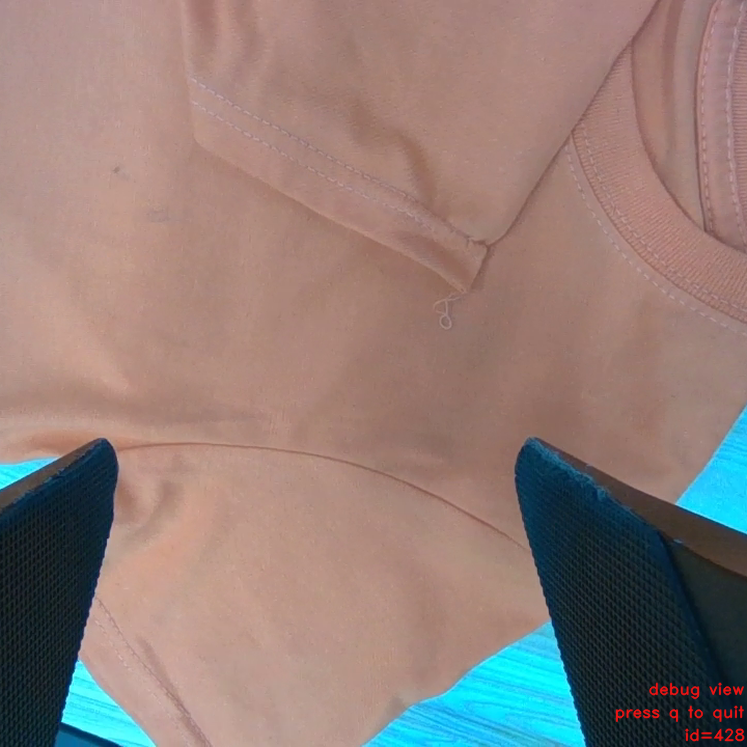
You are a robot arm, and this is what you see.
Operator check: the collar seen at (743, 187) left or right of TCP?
I'm going with right.
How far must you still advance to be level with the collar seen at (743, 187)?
That'd be 95 millimetres.
